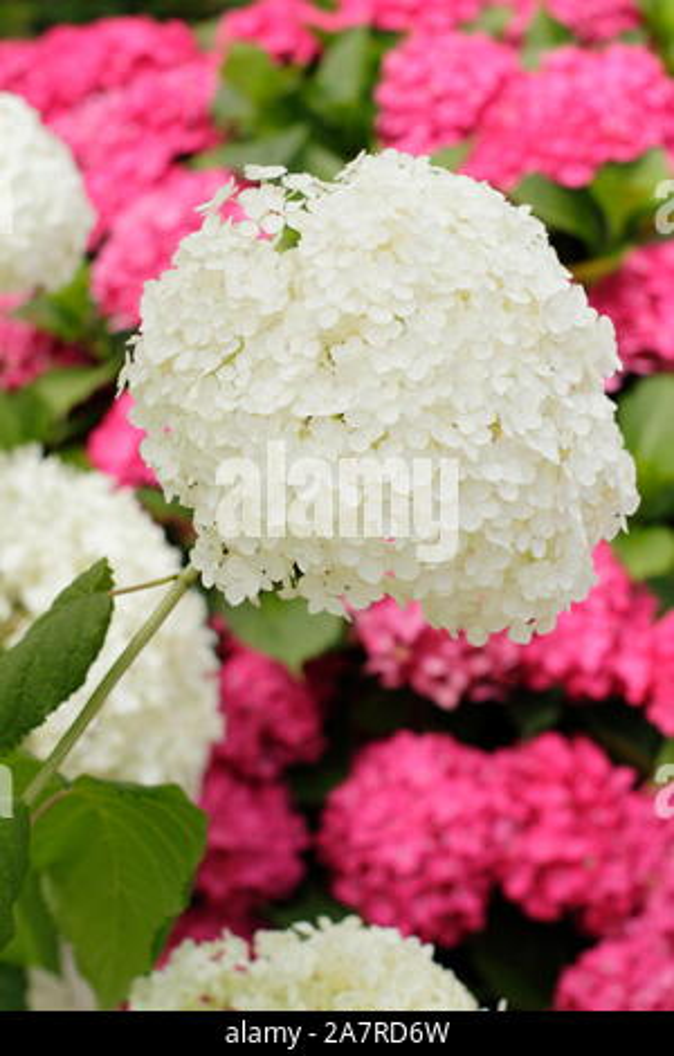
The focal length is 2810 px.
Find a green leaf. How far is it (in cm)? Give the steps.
Location: (117, 875)
Opposite edges: (104, 1005), (126, 785)
Size in the image = √((126 − 104)² + (1005 − 785)²) = 221 px
True size ≈ 11.1 cm
Distance from the camera = focal length × true size / size in the image = 2810 × 11.1 / 221 = 141.1 cm
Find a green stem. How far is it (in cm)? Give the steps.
Location: (108, 684)
Opposite edges: (25, 803), (192, 569)
Size in the image = √((192 − 25)² + (803 − 569)²) = 287 px
True size ≈ 12.3 cm
Distance from the camera = focal length × true size / size in the image = 2810 × 12.3 / 287 = 120.4 cm
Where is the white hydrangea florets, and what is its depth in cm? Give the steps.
Location: (387, 385)
Opposite edges: (176, 255), (616, 529)
Size in the image = √((616 − 176)² + (529 − 255)²) = 518 px
True size ≈ 21.2 cm
Distance from the camera = focal length × true size / size in the image = 2810 × 21.2 / 518 = 115.0 cm
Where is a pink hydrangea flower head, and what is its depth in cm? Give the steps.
Location: (414, 836)
Opposite edges: (403, 733), (423, 938)
Size in the image = √((423 − 403)² + (938 − 733)²) = 206 px
True size ≈ 14.3 cm
Distance from the camera = focal length × true size / size in the image = 2810 × 14.3 / 206 = 195.1 cm
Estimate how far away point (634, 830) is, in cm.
193.1
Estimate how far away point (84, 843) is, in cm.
140.6
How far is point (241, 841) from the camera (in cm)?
200.7
